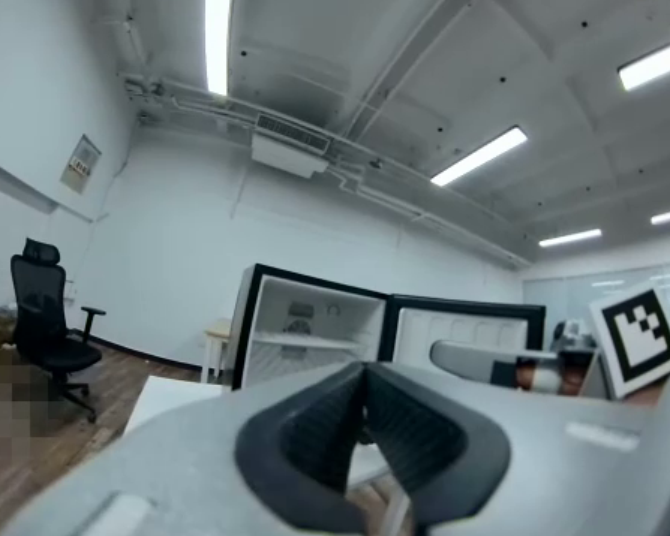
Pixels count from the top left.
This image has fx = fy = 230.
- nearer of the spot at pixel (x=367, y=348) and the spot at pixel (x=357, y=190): The spot at pixel (x=367, y=348)
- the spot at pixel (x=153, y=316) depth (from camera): 7.8 ft
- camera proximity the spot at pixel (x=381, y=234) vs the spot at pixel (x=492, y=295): The spot at pixel (x=381, y=234)
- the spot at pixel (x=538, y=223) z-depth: 12.9 ft
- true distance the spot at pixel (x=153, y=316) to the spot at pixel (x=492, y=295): 19.8 ft
